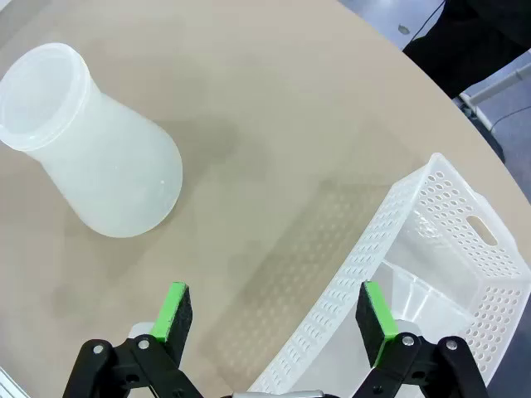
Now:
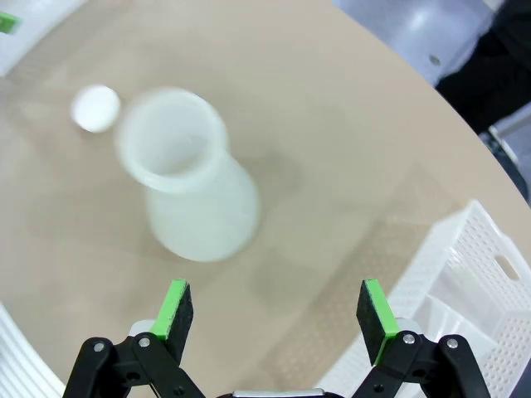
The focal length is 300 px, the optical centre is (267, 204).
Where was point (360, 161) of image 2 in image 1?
[302, 115]
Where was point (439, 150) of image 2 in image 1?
[396, 103]
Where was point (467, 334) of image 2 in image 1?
[440, 307]
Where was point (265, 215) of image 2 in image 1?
[192, 180]
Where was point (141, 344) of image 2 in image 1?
on the gripper
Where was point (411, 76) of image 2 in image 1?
[363, 27]
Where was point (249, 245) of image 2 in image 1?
[176, 214]
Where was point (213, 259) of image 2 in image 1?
[137, 233]
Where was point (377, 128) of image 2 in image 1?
[321, 79]
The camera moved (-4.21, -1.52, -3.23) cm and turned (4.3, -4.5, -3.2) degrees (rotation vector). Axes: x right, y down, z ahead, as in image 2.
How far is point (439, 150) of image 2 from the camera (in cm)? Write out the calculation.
Same point in image 1: (396, 103)
Lens distortion: too large to triangulate
Depth by eye ≈ 33.9 cm
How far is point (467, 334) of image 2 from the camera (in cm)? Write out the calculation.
Same point in image 1: (440, 307)
Lens distortion: too large to triangulate
Depth by eye ≈ 29.5 cm
